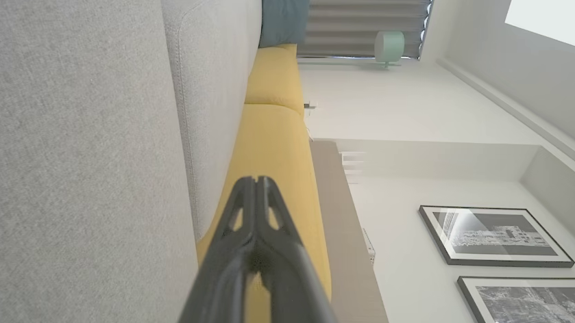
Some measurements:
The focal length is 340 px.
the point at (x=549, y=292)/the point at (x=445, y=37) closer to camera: the point at (x=549, y=292)
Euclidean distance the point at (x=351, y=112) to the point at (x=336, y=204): 1.10 meters
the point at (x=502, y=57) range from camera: 2.90 meters
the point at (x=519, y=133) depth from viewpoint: 2.33 meters
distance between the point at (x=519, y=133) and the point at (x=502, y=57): 0.92 meters
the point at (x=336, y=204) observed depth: 1.57 meters
